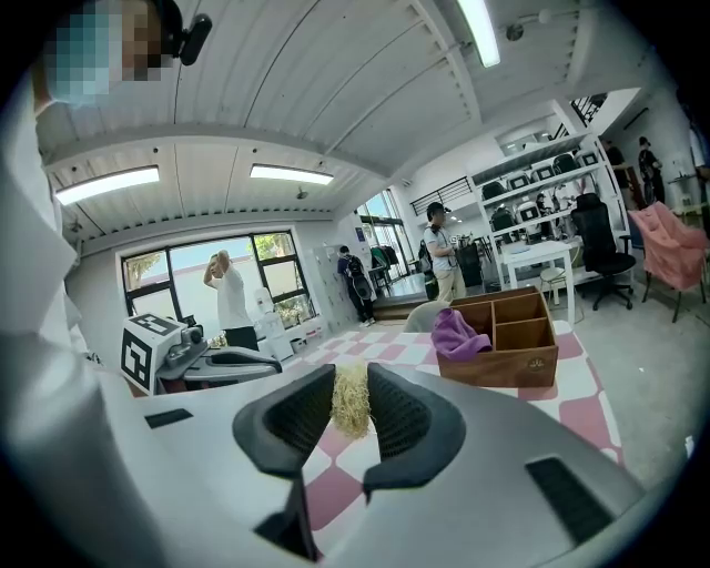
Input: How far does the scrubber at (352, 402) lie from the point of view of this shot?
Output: 0.096 meters.
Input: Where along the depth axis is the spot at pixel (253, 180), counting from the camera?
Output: 2.172 meters.
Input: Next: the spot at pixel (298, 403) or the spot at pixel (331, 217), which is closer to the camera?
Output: The spot at pixel (298, 403).
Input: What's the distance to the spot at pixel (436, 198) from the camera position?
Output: 4.786 meters.
